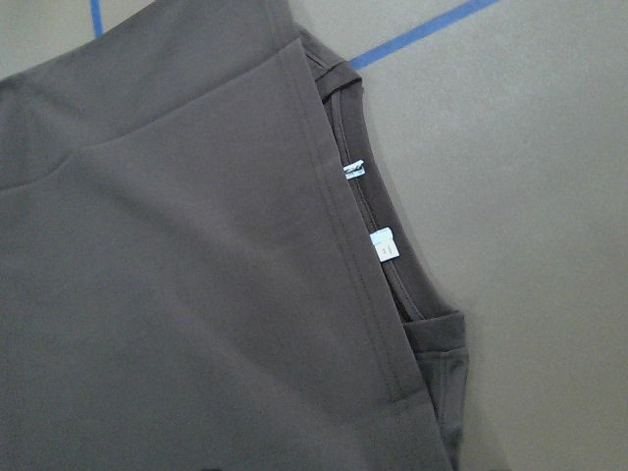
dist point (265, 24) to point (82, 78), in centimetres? 18.3 centimetres
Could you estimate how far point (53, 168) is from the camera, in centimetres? 39.6 centimetres
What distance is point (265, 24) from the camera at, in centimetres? 35.2 centimetres
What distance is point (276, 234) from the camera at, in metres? 0.305 metres
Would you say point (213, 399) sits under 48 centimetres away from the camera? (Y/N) Y
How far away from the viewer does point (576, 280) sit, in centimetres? 23.9 centimetres
